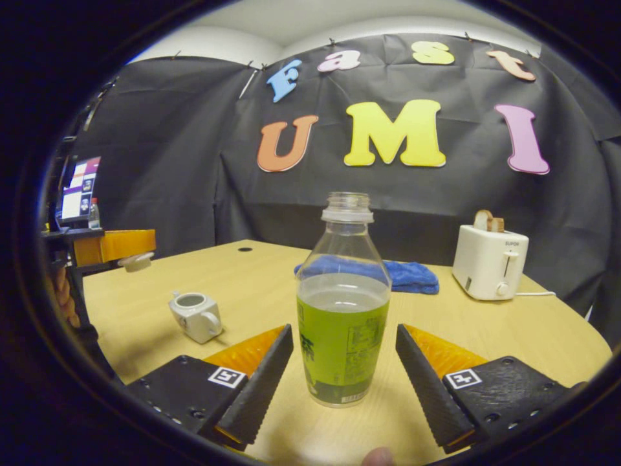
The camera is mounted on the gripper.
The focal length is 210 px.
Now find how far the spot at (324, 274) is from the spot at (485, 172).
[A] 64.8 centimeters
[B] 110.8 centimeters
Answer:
[A] 64.8 centimeters
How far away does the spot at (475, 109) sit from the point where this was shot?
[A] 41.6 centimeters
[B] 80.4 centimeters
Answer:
[A] 41.6 centimeters
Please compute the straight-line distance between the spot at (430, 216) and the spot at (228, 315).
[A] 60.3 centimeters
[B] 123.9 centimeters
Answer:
[A] 60.3 centimeters
